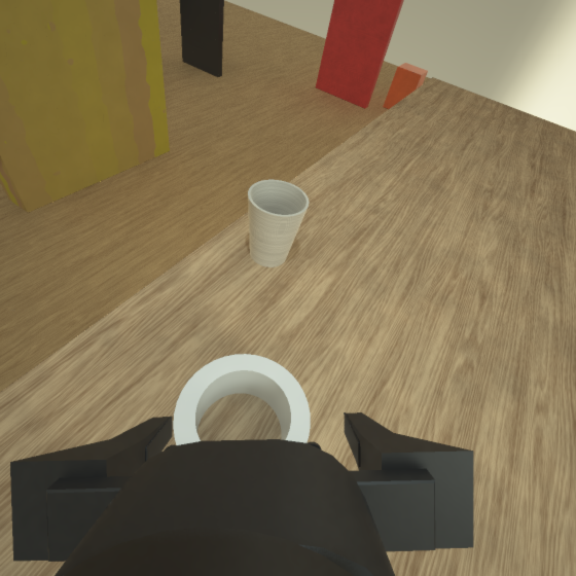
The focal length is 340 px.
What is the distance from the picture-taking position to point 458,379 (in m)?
0.387

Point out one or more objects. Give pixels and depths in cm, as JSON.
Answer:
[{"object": "cup", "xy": [271, 226], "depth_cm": 38.7}]

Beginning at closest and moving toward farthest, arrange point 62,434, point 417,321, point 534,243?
point 62,434
point 417,321
point 534,243

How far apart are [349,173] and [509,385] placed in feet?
1.456

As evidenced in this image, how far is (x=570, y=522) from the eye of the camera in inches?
12.09

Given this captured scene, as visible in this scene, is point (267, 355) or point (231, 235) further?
point (231, 235)

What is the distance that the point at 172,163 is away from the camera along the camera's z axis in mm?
1807

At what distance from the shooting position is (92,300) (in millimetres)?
1173

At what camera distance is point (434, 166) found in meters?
0.739

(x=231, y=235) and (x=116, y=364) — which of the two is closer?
(x=116, y=364)

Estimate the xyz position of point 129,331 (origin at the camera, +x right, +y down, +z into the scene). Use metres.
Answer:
(-0.165, 0.045, 0.352)

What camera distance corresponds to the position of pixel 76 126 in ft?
4.500

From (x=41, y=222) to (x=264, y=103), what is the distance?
1.816 m

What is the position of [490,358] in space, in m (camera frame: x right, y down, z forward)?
(0.248, 0.086, 0.415)

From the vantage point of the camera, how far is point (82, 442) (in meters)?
0.279

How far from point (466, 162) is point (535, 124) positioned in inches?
19.94

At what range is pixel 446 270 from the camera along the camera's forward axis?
51.2cm

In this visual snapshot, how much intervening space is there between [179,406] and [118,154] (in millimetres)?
1687
